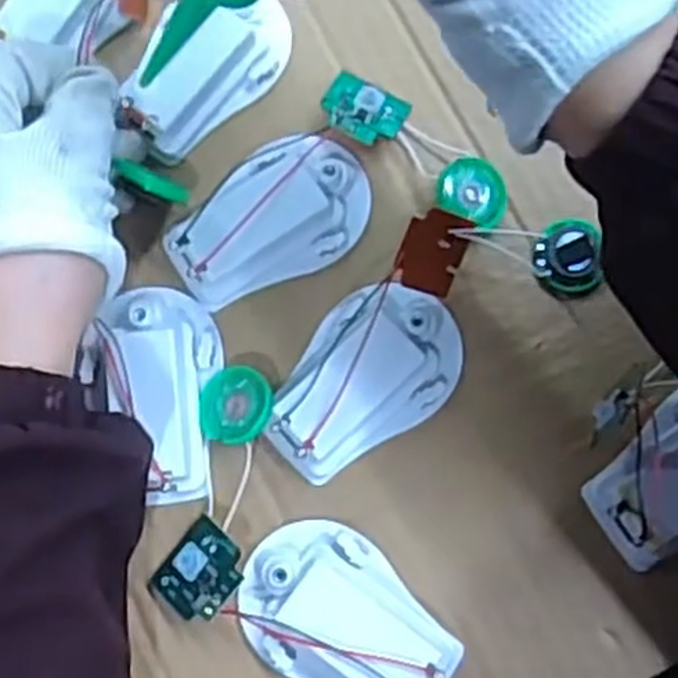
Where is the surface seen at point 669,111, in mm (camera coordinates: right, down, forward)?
(83, -57, 239)

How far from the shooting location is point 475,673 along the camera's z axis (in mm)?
347

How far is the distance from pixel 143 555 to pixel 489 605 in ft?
0.417

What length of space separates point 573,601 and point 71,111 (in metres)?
0.247

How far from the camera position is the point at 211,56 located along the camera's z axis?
0.378 meters

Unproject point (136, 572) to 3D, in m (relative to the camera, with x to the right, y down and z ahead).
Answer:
(-0.074, 0.085, 0.361)

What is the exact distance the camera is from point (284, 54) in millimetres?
392

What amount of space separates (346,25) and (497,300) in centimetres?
13.0

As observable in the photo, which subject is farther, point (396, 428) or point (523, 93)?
point (396, 428)

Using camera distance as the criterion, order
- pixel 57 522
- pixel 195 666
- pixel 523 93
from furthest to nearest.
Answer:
pixel 195 666 → pixel 57 522 → pixel 523 93

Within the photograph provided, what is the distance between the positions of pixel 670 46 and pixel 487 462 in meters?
0.173

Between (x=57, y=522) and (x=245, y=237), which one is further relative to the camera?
(x=245, y=237)

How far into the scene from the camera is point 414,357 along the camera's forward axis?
0.356 meters

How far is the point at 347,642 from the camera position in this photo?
33.3 cm

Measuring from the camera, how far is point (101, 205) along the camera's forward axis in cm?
32.5

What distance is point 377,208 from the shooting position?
380mm

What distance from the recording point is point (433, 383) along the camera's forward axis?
361 mm

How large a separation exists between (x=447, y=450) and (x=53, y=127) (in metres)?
0.180

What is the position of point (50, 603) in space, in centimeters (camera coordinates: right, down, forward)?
(-8.6, 8.0, 29.9)

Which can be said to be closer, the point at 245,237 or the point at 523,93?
the point at 523,93

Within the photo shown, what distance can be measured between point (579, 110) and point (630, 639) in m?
0.198

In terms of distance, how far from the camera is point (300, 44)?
0.395m

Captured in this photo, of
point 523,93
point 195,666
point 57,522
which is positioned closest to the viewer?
point 523,93
